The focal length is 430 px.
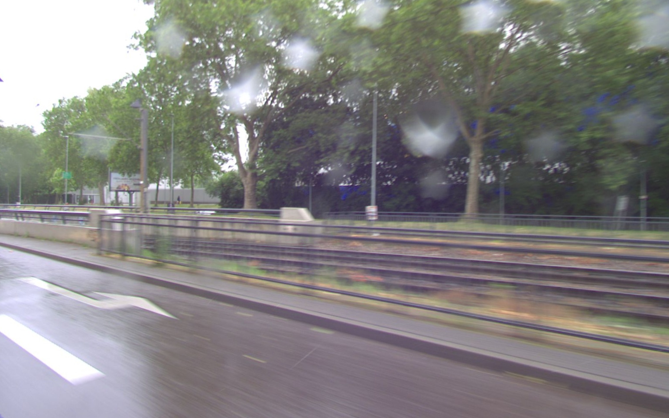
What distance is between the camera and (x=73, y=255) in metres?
10.5

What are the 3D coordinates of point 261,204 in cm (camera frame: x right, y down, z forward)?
(-884, -59, 5210)

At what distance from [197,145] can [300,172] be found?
1314cm

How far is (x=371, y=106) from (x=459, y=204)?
36.0ft

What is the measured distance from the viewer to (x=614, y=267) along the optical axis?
11.0m

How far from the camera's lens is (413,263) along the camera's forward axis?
11.5 metres

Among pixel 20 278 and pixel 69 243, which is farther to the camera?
pixel 69 243

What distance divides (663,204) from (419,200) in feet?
58.3

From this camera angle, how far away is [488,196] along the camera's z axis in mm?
41353

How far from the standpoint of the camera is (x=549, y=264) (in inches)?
430

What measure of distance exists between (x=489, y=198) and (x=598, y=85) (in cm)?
1950

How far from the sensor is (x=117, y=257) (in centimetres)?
1039

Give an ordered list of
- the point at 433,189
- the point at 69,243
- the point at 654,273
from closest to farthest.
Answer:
the point at 654,273, the point at 69,243, the point at 433,189

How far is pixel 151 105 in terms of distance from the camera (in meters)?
43.1

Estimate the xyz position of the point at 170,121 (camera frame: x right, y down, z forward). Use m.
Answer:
(-18.36, -9.52, 47.42)

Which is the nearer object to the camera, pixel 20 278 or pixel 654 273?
pixel 20 278

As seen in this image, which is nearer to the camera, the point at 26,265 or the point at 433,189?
the point at 26,265

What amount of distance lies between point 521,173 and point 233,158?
93.0ft

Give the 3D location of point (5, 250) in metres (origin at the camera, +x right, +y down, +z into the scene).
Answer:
(-10.16, 1.23, 13.08)

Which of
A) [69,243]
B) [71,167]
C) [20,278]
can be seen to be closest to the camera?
[20,278]

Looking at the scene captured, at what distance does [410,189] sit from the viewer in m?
38.5

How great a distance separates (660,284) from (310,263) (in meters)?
8.14

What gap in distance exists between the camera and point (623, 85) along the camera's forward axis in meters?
21.0
